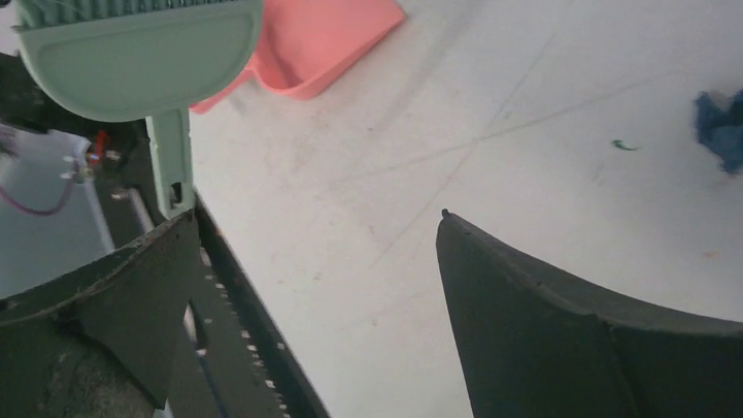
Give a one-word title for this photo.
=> Cleanup
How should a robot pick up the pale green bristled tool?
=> Grip it by the handle.
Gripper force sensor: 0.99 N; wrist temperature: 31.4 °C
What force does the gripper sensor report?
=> 0.99 N
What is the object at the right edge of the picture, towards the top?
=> It is a dark blue, crumpled-looking scrap.
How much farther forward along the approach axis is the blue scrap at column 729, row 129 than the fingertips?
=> 5.0 cm
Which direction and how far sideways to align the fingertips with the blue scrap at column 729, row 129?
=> 17.4 cm to the right
